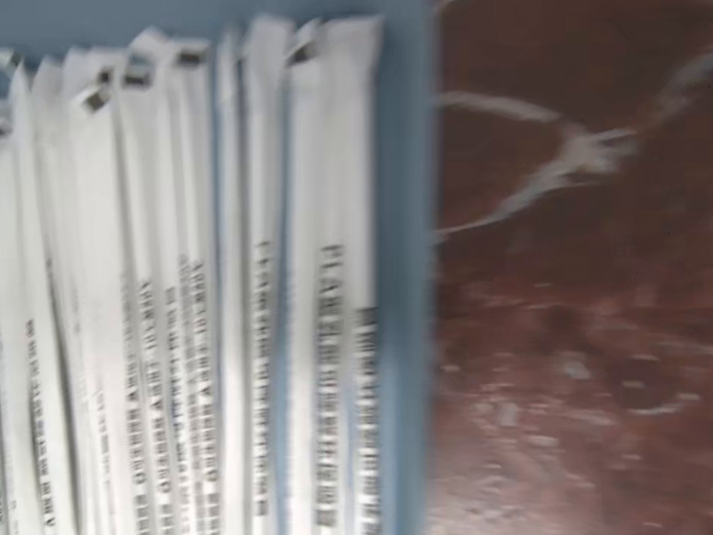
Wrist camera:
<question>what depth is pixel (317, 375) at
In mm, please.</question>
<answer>Roughly 177 millimetres</answer>
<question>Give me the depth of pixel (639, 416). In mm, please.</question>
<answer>Roughly 172 millimetres</answer>
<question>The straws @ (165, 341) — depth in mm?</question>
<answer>Roughly 180 millimetres</answer>
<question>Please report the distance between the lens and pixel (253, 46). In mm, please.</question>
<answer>Roughly 174 millimetres</answer>
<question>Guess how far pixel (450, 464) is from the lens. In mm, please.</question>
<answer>Roughly 177 millimetres</answer>
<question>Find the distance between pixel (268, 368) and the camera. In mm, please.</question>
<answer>Roughly 176 millimetres</answer>
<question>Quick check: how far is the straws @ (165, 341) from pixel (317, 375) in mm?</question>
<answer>Roughly 59 millimetres</answer>
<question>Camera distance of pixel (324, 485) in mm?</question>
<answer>Roughly 176 millimetres</answer>
